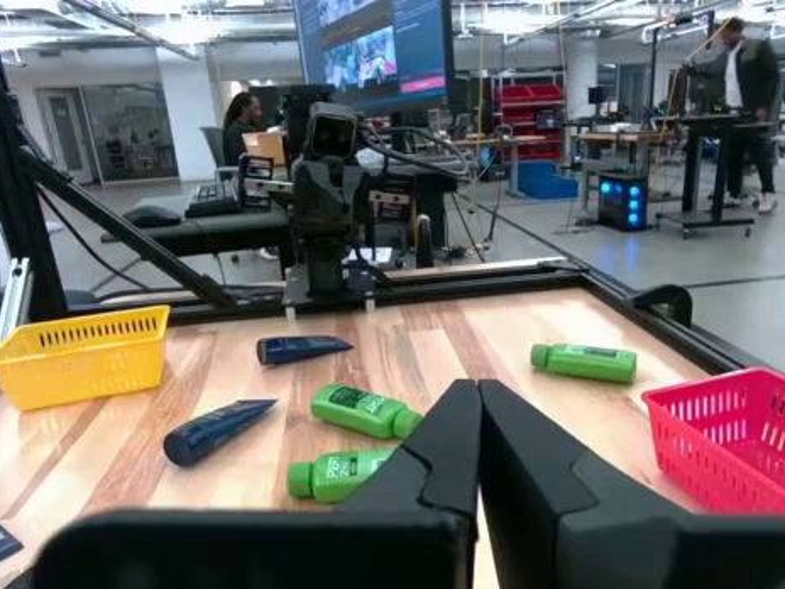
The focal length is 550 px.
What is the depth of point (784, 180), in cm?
569.6
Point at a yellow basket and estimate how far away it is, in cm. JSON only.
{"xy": [92, 356], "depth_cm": 52.0}
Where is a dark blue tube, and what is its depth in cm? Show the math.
Pixel: (193, 440)
Edges: (168, 456), (263, 399)
Size in the image = √((263 − 168)² + (456 − 399)²) = 111 px
Physical size ≈ 9.4 cm
Depth = focal length × physical size / size in the image = 550 × 9.4 / 111 = 46.6 cm
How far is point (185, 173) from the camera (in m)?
5.034
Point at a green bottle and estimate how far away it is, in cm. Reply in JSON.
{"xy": [325, 481], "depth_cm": 37.4}
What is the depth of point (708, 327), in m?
2.828
